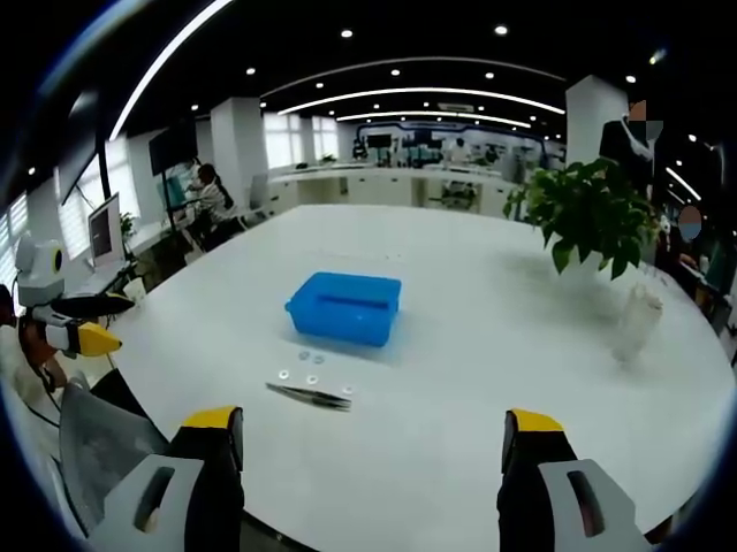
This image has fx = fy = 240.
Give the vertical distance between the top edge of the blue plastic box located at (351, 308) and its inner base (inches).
2
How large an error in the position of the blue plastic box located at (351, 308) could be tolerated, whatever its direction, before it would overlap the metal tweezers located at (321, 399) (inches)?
4
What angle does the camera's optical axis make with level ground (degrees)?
29
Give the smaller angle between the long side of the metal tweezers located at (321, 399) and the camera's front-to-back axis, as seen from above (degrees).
75
